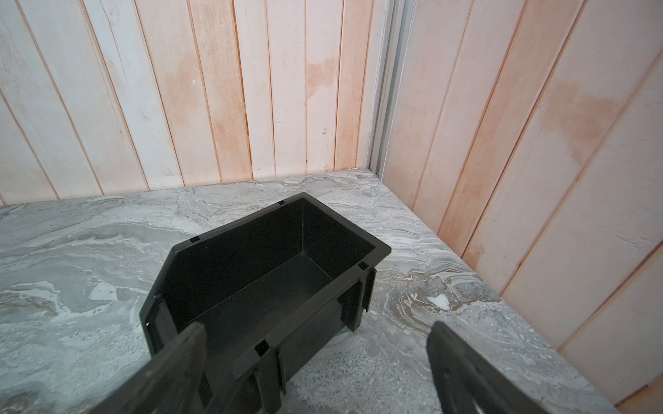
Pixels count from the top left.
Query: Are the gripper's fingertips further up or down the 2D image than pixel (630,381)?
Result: Up.
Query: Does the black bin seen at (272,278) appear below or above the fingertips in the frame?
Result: Above.
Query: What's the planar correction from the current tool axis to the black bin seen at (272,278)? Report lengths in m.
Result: Left 0.060 meters, down 0.107 meters.
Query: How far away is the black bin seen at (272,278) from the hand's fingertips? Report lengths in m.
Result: About 0.192 meters.
